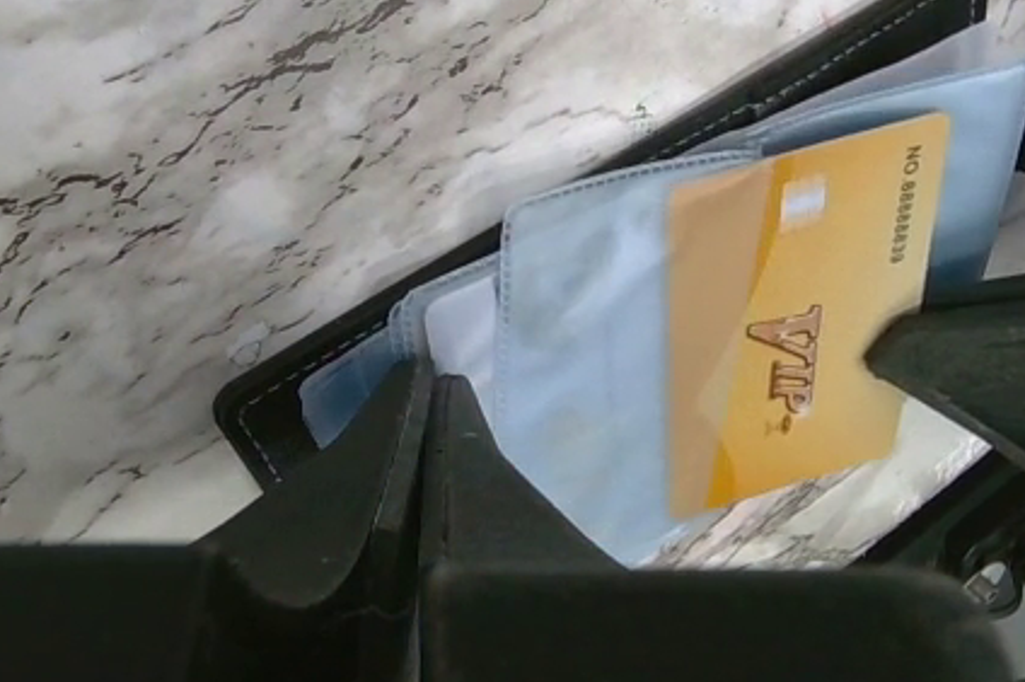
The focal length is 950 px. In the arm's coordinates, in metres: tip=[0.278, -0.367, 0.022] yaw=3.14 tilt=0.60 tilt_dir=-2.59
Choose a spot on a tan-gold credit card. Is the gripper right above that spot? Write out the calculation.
Tan-gold credit card: at (798, 247)
Spot straight below the gripper: (399, 368)
Gap right in the picture ≈ 0.074 m
Gap up in the picture ≈ 0.008 m
Picture right, in the arm's axes = (cos(yaw), sin(yaw)) = (cos(3.14), sin(3.14)) = (-1.000, 0.002)
Picture up, in the arm's axes = (-sin(yaw), cos(yaw)) = (-0.002, -1.000)
Move = gap right × picture right + gap up × picture up = 0.074 × (-1.000, 0.002) + 0.008 × (-0.002, -1.000) = (-0.074, -0.008) m
Target = tip + move = (0.278, -0.367) + (-0.074, -0.008) = (0.204, -0.375) m
Length of the move = √((-0.074)² + (-0.008)²) = 0.074 m
Lined up (within 0.02 m)? 0.074 ≥ 0.02, so no
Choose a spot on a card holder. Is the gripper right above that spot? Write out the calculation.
Card holder: at (944, 1)
Spot straight below the gripper: (399, 368)
Gap right in the picture ≈ 0.112 m
Gap up in the picture ≈ 0.044 m
Picture right, in the arm's axes = (cos(yaw), sin(yaw)) = (cos(3.14), sin(3.14)) = (-1.000, 0.002)
Picture up, in the arm's axes = (-sin(yaw), cos(yaw)) = (-0.002, -1.000)
Move = gap right × picture right + gap up × picture up = 0.112 × (-1.000, 0.002) + 0.044 × (-0.002, -1.000) = (-0.112, -0.044) m
Target = tip + move = (0.278, -0.367) + (-0.112, -0.044) = (0.166, -0.411) m
Length of the move = √((-0.112)² + (-0.044)²) = 0.120 m
Lined up (within 0.02 m)? 0.120 ≥ 0.02, so no
